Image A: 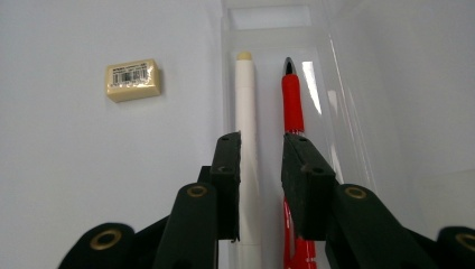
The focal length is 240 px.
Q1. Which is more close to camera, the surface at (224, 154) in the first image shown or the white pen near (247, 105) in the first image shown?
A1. surface at (224, 154) in the first image shown

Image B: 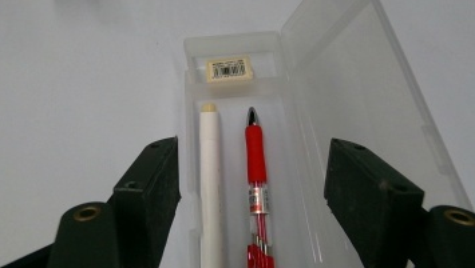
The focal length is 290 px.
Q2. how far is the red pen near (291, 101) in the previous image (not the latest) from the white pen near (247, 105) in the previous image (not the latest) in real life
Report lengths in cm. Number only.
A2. 2.8

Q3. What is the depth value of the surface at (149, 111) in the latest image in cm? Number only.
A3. 21.1

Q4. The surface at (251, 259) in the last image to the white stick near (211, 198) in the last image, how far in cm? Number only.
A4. 4.2

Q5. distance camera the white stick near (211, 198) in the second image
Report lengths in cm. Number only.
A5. 17.6

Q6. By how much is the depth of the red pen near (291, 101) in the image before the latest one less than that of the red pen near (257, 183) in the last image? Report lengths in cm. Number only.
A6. 2.6

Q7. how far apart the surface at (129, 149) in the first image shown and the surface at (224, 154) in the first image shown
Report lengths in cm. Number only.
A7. 9.8

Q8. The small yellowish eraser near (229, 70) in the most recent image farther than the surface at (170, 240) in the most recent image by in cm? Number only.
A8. 3.7

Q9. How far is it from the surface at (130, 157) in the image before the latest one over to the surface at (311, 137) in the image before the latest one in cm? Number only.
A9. 11.5

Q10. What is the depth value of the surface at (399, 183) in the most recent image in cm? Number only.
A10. 7.3

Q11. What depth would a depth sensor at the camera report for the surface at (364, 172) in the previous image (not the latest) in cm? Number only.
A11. 14.5

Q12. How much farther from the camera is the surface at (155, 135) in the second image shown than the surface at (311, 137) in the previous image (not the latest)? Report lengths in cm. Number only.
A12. 4.8

